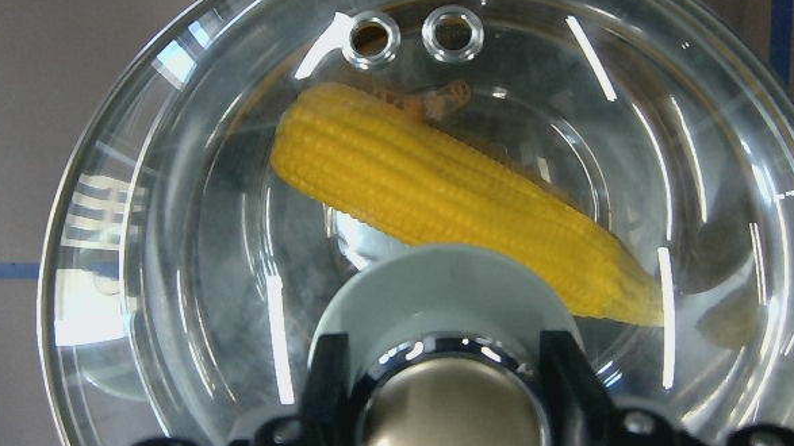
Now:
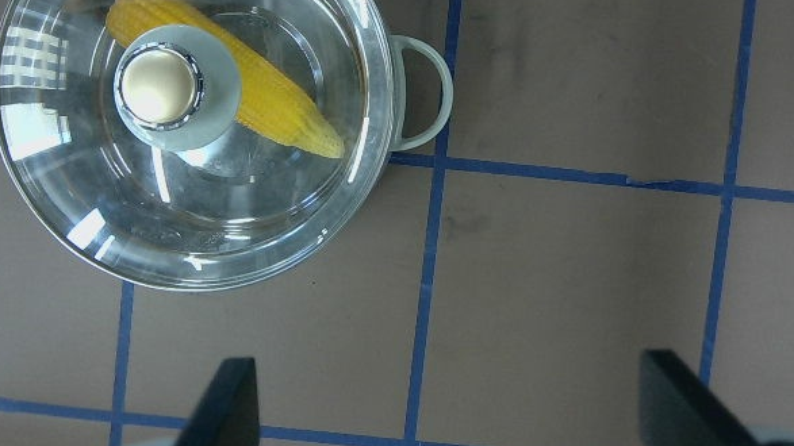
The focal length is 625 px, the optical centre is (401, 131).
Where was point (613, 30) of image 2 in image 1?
out of view
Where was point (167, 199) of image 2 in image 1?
hidden
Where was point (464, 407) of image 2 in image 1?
out of view
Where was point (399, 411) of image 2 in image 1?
out of view
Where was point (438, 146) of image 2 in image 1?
hidden
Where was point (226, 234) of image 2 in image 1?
out of view
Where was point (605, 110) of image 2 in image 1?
out of view
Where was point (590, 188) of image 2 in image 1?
out of view
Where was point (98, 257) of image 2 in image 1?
out of view
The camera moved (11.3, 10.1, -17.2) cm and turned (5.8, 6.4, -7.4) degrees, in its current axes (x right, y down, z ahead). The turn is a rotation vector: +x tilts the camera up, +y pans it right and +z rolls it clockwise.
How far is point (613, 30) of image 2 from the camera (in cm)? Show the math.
Same point in image 1: out of view, so can't triangulate
Depth by eye ≈ 50.4 cm
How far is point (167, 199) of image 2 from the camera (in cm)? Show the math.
Same point in image 1: hidden, so can't triangulate
Depth by eye ≈ 44.6 cm
